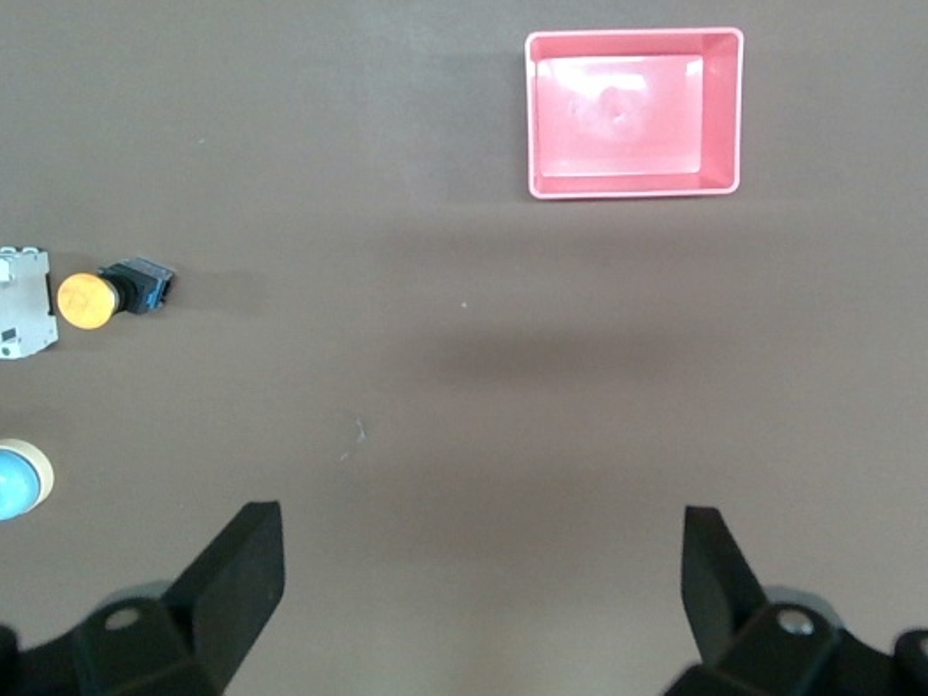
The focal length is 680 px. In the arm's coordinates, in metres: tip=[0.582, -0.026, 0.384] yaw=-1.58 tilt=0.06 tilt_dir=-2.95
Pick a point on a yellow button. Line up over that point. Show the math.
Yellow button: at (85, 298)
Where the gripper would land: (510, 264)
Error right in the image ≈ -0.292 m
Error up in the image ≈ -0.007 m
Image right, in the arm's axes = (cos(yaw), sin(yaw)) = (cos(-1.58), sin(-1.58)) = (-0.009, -1.000)
Image up, in the arm's axes = (-sin(yaw), cos(yaw)) = (1.000, -0.009)
Move = error right * image right + error up * image up = -0.292 * (-0.009, -1.000) + (-0.007) * (1.000, -0.009) = (-0.004, 0.292) m
New position = tip + move = (0.582, -0.026) + (-0.004, 0.292) = (0.578, 0.266) m
Distance to move = sqrt((-0.004)^2 + 0.292^2) = 0.292 m
Lined up before moving (within 0.02 m)? 0.292 >= 0.02, so no
